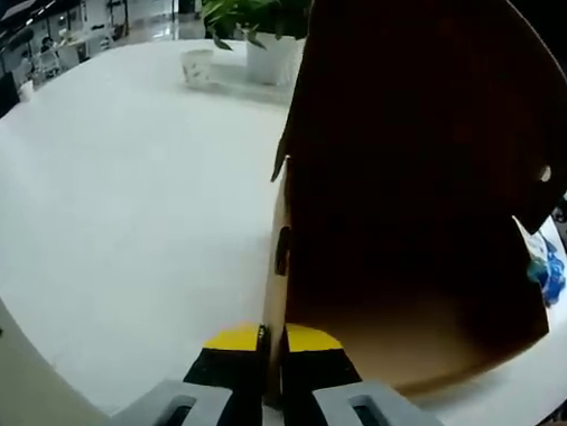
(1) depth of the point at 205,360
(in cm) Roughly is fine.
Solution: 7 centimeters
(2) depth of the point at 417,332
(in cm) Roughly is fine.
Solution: 16 centimeters
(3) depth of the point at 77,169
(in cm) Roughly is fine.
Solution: 24 centimeters
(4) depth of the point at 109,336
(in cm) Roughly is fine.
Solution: 13 centimeters
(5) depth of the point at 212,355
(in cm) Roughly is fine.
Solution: 7 centimeters
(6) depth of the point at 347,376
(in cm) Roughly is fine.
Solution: 6 centimeters
